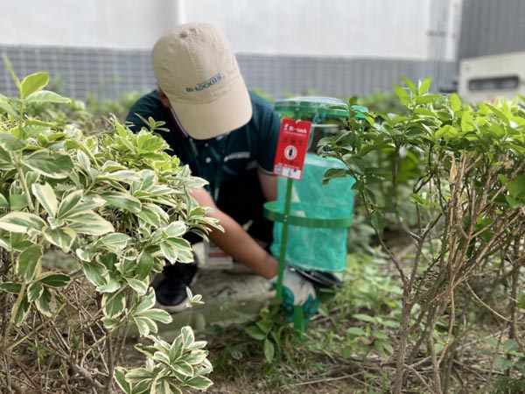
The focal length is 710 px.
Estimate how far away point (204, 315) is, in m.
1.803
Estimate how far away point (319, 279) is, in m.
1.691
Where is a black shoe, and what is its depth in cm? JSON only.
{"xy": [175, 287], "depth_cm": 187.3}
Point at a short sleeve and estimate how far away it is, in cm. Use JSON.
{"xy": [266, 133], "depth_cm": 187.3}
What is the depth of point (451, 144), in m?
1.298
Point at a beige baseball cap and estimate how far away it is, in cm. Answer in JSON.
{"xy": [201, 80], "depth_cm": 160.0}
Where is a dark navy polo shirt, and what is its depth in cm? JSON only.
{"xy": [210, 150], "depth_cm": 182.1}
